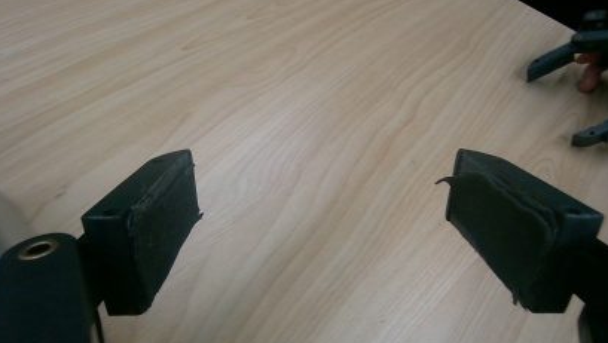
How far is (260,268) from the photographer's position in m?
0.202

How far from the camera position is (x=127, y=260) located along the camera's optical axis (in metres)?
0.067

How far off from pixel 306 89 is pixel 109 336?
0.740ft

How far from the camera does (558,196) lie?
0.070m

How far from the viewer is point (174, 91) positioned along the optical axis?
265 millimetres

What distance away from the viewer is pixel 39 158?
21.6 cm

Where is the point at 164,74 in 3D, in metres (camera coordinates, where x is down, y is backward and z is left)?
(-0.082, -0.272, 0.119)

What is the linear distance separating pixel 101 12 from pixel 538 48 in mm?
467

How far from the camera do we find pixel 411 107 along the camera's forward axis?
0.958ft

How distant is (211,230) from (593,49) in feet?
1.239

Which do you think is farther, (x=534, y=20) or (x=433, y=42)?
(x=534, y=20)

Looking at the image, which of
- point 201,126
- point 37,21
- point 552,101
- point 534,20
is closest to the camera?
point 201,126

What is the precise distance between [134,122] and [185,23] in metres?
0.127

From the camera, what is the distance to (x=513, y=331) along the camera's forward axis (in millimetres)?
204

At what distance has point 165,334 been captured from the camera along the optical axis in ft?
0.574

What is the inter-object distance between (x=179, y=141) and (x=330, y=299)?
6.10 inches

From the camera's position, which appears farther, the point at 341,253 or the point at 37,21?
the point at 37,21

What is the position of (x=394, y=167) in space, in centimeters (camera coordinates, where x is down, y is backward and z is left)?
(-0.3, -25.6, -7.2)

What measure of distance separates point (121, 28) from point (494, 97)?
14.18 inches

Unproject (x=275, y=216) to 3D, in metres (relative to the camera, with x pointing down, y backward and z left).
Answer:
(0.031, -0.221, 0.019)

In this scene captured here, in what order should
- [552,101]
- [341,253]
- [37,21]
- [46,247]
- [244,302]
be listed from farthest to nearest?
[552,101] → [37,21] → [341,253] → [244,302] → [46,247]

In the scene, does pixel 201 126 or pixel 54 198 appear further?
pixel 201 126

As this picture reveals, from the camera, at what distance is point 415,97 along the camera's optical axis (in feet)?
0.983
